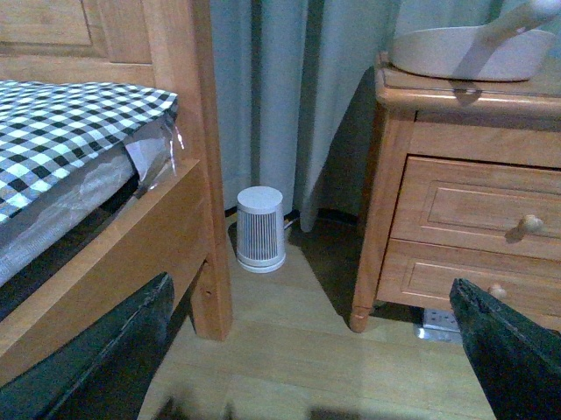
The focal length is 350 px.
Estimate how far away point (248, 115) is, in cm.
92.1
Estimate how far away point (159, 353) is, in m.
0.088
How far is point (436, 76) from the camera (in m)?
0.481
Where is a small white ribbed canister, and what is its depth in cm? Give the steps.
Position in the image: (259, 253)
Edge pixels: (261, 186), (261, 272)
Apparent size = 272 - 186 = 86 px
True size ≈ 21.7 cm
Depth = focal length · true size / apparent size = 350 · 21.7 / 86 = 88.3 cm
